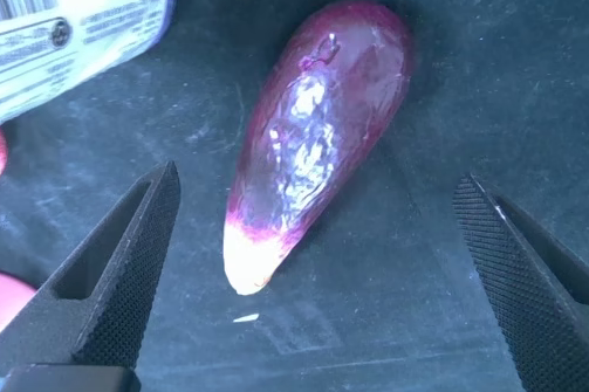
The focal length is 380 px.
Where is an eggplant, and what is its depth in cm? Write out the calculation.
Position in the image: (309, 139)
Edges: (253, 117), (351, 172)
Size in the image = √((351 - 253)² + (172 - 117)²) = 112 px
Physical size ≈ 4.0 cm
Depth = focal length × physical size / size in the image = 380 × 4.0 / 112 = 13.6 cm
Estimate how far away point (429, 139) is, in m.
0.156
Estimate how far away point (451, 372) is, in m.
0.247
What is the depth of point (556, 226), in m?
0.167
